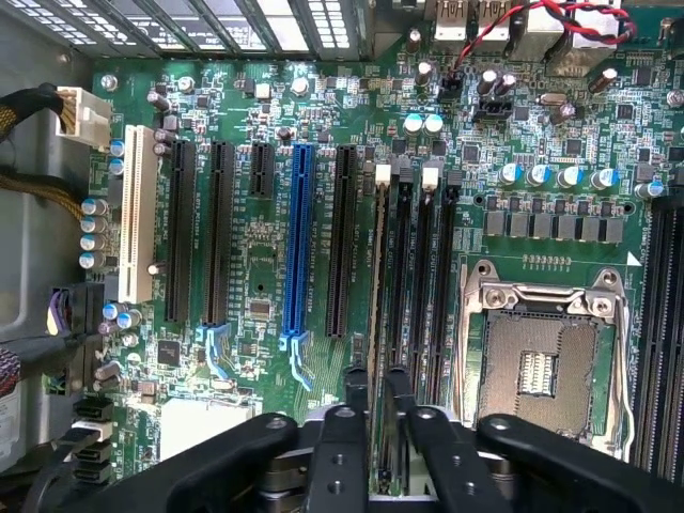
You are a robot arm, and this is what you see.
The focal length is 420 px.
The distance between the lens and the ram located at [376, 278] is 19.9 cm.
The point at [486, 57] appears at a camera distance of 19.2 cm.
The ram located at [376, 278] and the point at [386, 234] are 2.1 cm apart.
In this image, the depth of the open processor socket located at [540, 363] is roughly 19.4 cm.
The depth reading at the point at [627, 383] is 19.0 cm.
